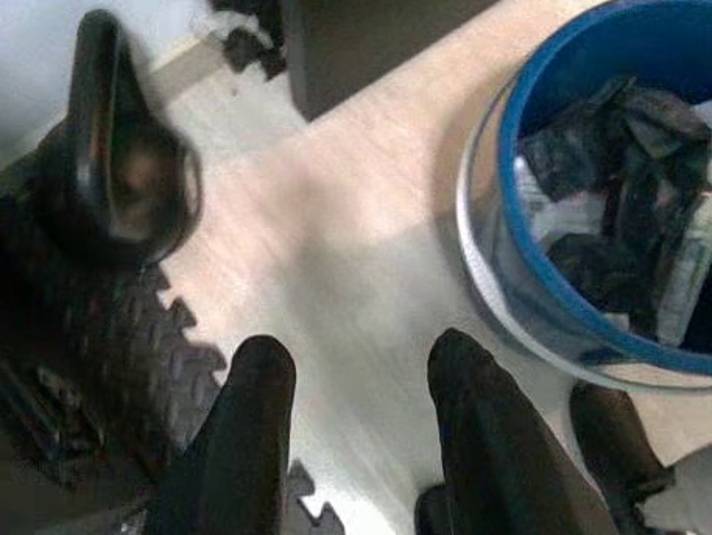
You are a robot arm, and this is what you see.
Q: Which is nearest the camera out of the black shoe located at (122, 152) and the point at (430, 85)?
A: black shoe located at (122, 152)
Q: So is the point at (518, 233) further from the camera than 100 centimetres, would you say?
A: no
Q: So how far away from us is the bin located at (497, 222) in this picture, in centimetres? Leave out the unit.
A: 48.8
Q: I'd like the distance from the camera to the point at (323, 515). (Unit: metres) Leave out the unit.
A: 0.647
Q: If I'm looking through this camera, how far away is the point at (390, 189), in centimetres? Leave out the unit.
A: 73.0
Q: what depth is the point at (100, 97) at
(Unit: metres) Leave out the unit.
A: 0.515
